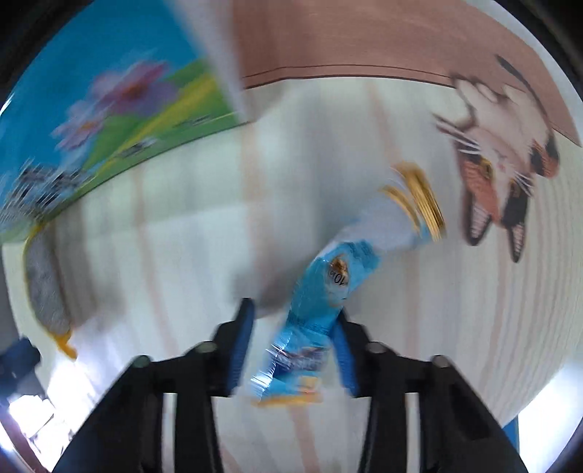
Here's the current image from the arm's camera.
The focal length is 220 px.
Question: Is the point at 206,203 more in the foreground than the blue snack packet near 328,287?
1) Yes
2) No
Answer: 2

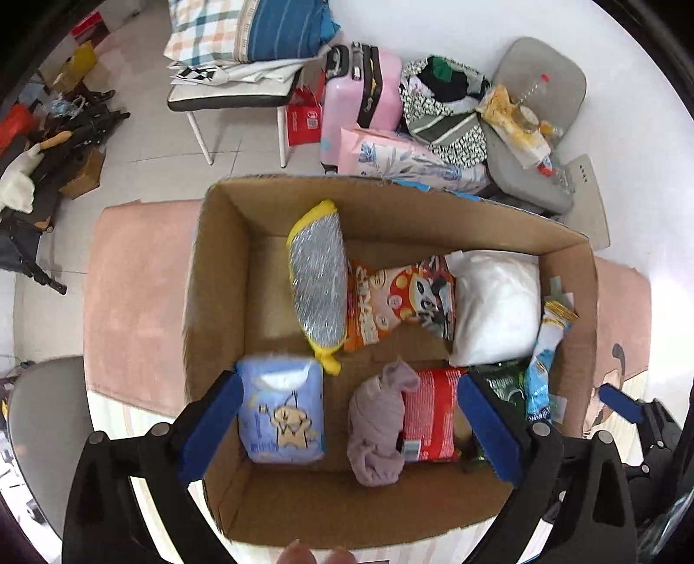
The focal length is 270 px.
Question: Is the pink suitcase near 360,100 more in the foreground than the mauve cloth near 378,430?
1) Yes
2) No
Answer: 2

